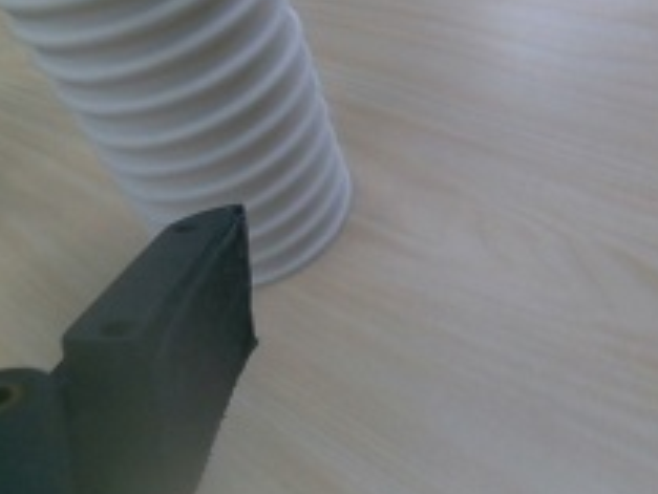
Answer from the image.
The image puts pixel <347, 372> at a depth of 24.0cm.
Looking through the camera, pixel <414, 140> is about 31.2cm away.
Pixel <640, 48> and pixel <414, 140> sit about 12.2cm from each other.
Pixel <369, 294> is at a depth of 26.0cm.
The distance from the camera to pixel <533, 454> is 20.3cm.
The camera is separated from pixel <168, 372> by 7.4cm.
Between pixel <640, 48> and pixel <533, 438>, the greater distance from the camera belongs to pixel <640, 48>.
